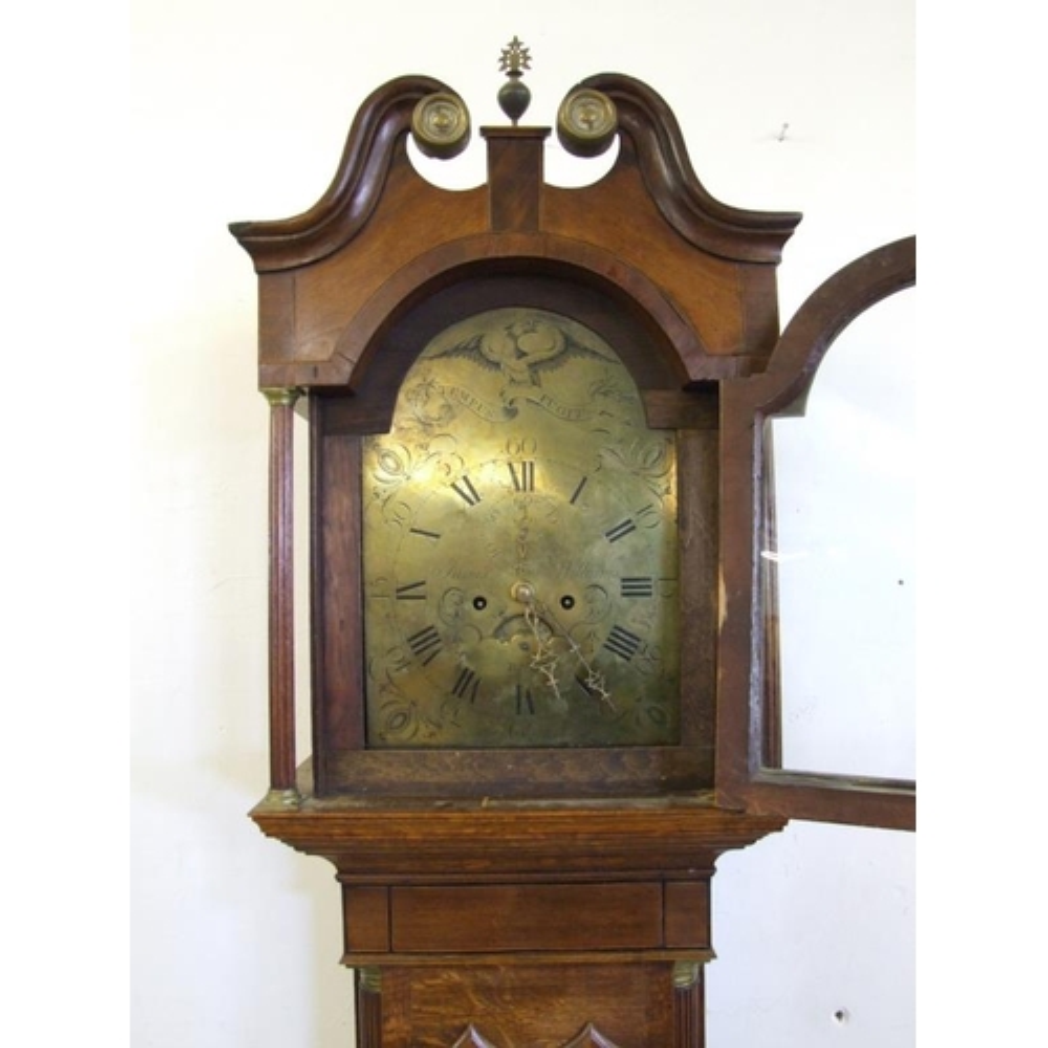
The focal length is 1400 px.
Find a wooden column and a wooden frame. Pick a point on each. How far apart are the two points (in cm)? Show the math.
Wooden column: pixel (284, 594), depth ≈ 136.7 cm
Wooden frame: pixel (743, 564), depth ≈ 131.2 cm
Offset across the image ≈ 44.1 cm
Depth offset = 136.7 − 131.2 = 5.5 cm
Straight-line distance = √(offset across the image² + depth offset²) = √(44.1² + 5.5²) = 44.4 cm
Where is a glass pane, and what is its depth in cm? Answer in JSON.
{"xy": [852, 556], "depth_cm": 130.5}
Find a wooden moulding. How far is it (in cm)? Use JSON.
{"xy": [516, 837], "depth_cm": 131.7}
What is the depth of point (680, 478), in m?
1.406
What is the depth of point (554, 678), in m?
1.398
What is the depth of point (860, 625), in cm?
131.9
